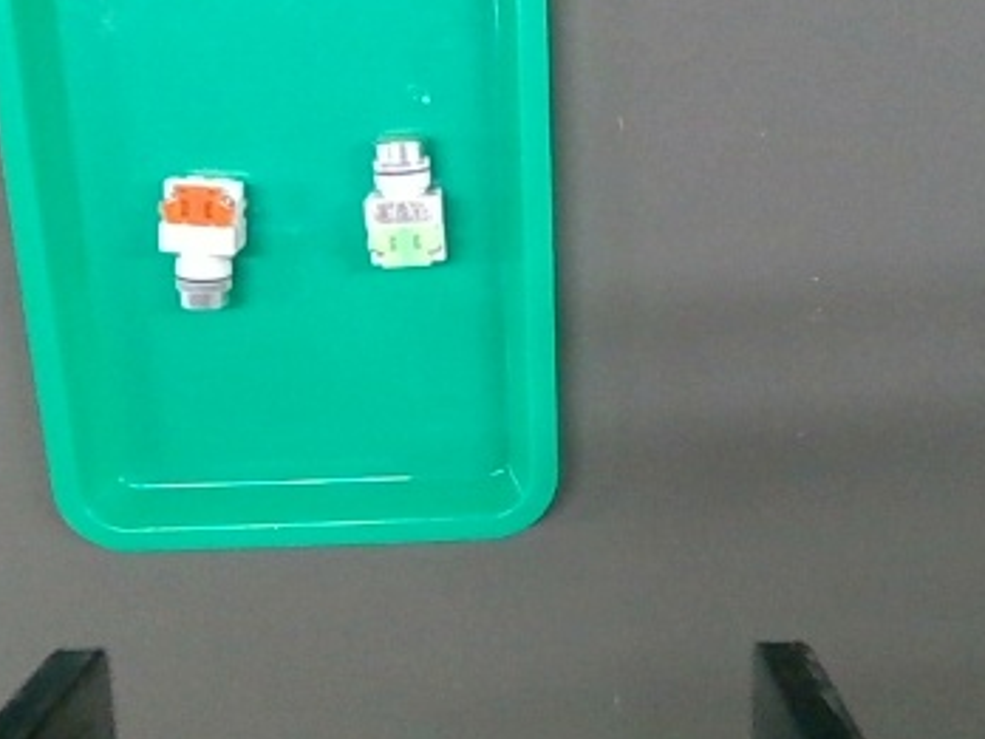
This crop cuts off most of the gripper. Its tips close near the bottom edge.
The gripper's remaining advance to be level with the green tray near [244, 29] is thirty-nine centimetres.
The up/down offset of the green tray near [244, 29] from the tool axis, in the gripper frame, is sixteen centimetres up.
